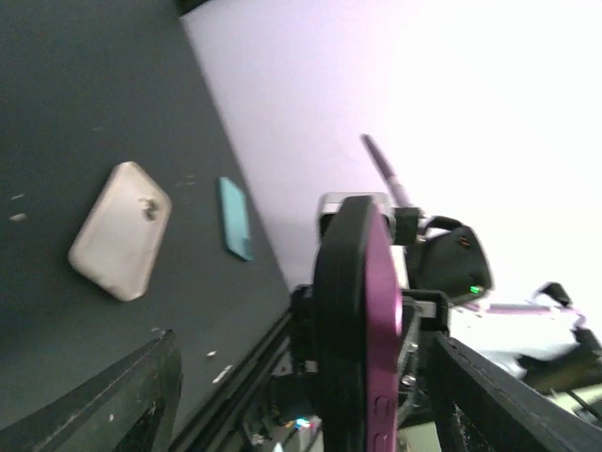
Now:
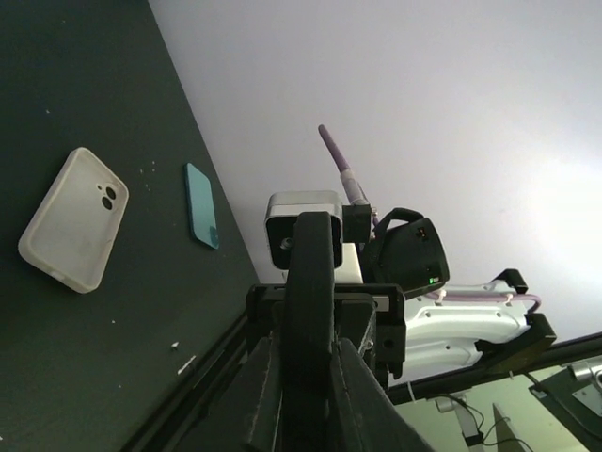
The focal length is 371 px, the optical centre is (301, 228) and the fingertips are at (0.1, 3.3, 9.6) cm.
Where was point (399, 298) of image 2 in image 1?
[443, 304]
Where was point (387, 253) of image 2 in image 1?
[427, 261]
